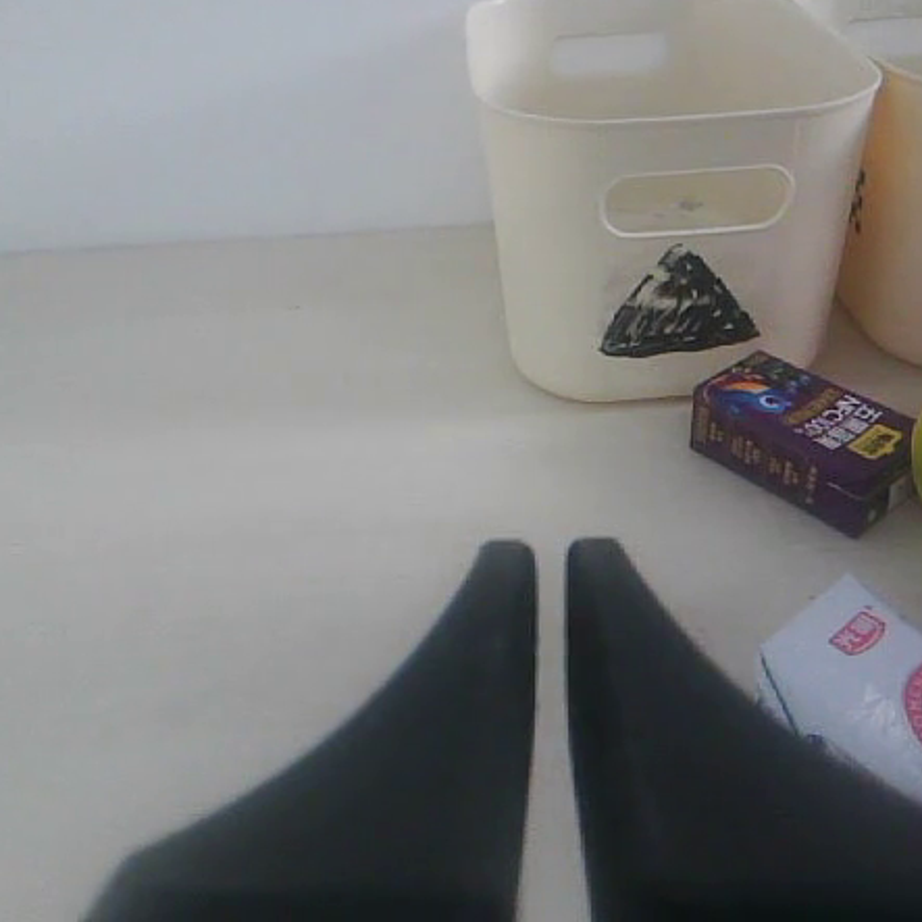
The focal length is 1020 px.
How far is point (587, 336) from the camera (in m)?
0.460
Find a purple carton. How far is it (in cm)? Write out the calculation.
Pixel: (829, 448)
Endpoints: (700, 387), (910, 492)
Apparent size = sqrt((910 - 700)^2 + (492 - 387)^2) = 235 px
True size: about 9.3 cm
Depth = focal length * true size / apparent size = 1020 * 9.3 / 235 = 40.4 cm
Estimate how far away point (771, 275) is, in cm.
44.9
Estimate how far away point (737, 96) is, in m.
0.607
